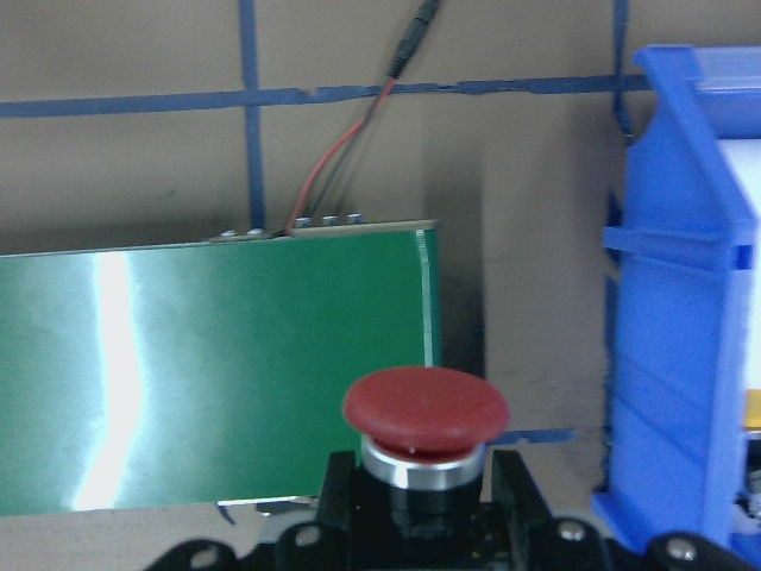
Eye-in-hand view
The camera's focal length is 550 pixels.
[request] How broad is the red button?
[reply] About 4.1 cm
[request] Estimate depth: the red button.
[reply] About 13.2 cm
